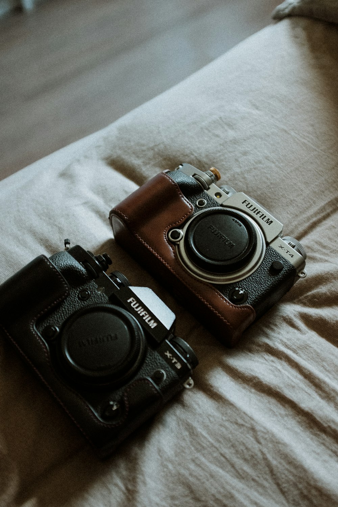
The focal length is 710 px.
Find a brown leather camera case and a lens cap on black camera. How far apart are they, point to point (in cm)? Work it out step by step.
Brown leather camera case: pixel (163, 259), depth ≈ 49.5 cm
Lens cap on black camera: pixel (102, 344), depth ≈ 45.1 cm
Gap in the image plane ≈ 6.6 cm
Depth gap = 49.5 - 45.1 = 4.4 cm
Total distance = sqrt(gap in the image plane^2 + depth gap^2) = sqrt(6.6^2 + 4.4^2) = 7.9 cm
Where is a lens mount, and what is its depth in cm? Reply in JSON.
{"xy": [221, 245], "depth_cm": 49.5}
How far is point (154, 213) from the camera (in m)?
0.510
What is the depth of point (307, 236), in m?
0.545
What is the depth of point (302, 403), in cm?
45.9
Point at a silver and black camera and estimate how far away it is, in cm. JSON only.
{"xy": [210, 247], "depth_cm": 49.5}
